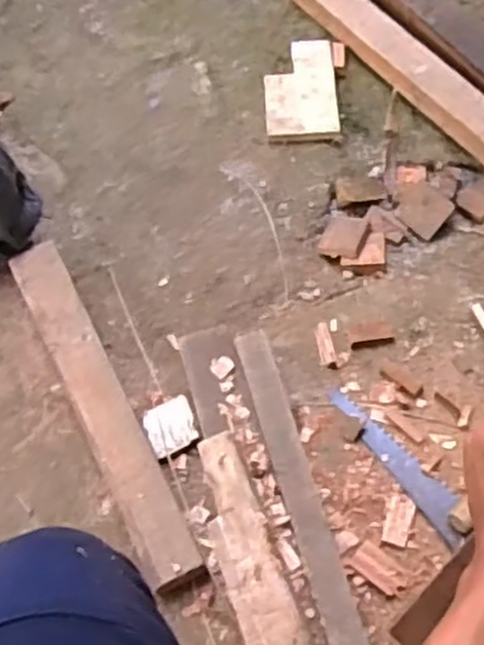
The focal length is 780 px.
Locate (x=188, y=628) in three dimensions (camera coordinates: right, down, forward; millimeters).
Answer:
(-55, 326, 810)

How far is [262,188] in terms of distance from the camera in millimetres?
1087

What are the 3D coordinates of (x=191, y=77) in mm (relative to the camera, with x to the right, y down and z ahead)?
(-66, -350, 1186)

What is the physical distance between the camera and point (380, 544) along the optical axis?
0.832 m

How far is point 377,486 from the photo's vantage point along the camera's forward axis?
86.5 cm

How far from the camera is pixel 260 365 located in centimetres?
87.9

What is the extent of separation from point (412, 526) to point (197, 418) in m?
0.271

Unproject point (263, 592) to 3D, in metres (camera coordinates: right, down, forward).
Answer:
(0.022, 0.265, 0.740)

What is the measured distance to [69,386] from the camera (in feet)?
3.040

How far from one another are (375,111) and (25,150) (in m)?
0.489

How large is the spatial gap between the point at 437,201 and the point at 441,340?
213 mm

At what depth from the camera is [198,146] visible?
1.126m

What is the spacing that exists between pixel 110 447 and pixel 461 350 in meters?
0.433

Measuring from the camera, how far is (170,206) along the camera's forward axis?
1.081m

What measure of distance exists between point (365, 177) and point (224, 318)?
29.6 centimetres

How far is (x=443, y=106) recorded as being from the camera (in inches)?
42.53

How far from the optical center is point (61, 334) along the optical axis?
0.953 m
